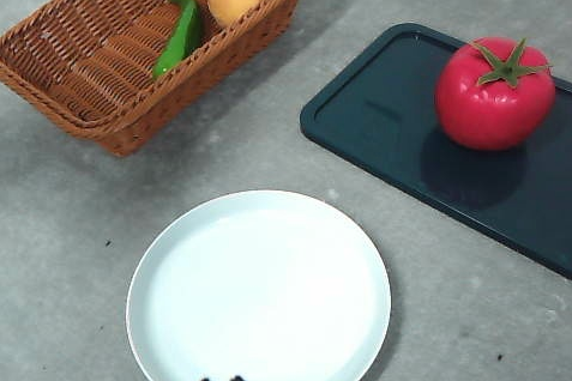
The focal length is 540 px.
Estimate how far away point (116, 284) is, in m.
0.428
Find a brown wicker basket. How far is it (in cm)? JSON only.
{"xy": [115, 64], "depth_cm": 55.7}
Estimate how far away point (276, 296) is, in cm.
39.2
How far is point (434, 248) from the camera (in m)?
0.395
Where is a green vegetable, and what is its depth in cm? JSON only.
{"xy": [181, 35], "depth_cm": 51.6}
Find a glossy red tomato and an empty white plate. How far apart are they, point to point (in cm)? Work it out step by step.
Glossy red tomato: at (493, 94), depth ≈ 37.8 cm
Empty white plate: at (258, 302), depth ≈ 39.3 cm
Gap in the image plane ≈ 21.9 cm
Depth gap = 39.3 − 37.8 = 1.5 cm
Distance = √(gap in the image plane² + depth gap²) = √(21.9² + 1.5²) = 22.0 cm
